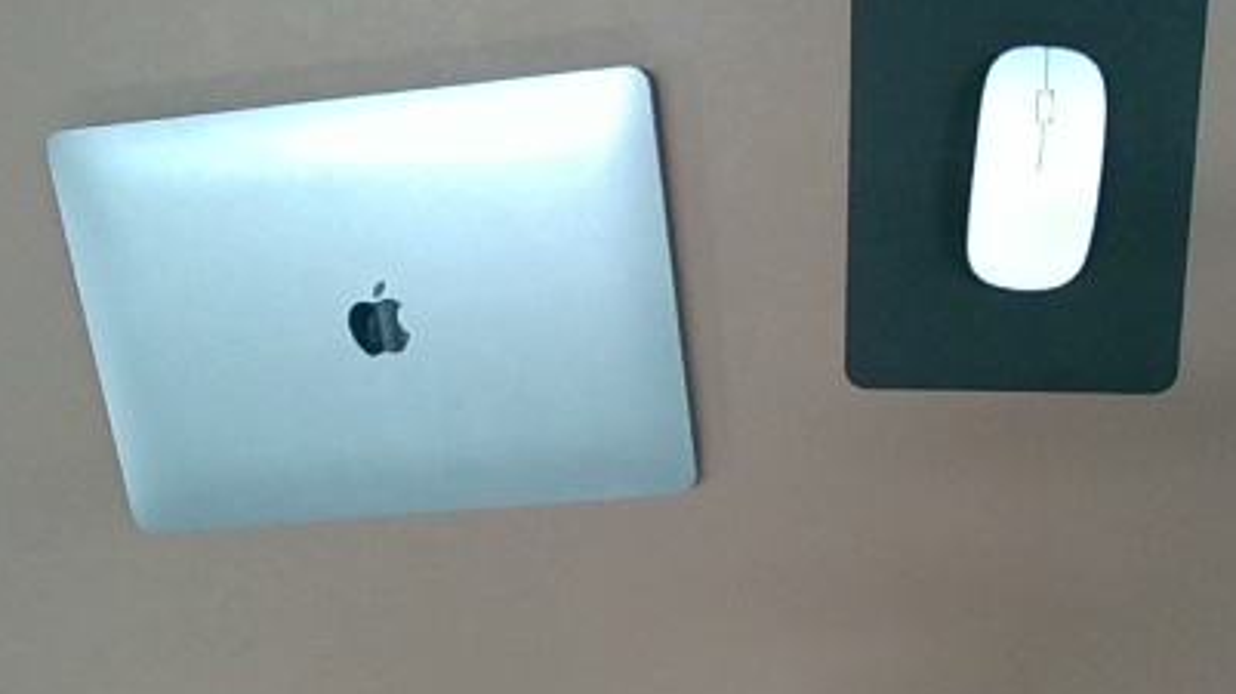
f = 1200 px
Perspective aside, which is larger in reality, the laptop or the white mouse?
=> laptop
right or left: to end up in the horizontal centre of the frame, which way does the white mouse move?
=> left
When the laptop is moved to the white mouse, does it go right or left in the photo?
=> right
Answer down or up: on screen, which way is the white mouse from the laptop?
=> up
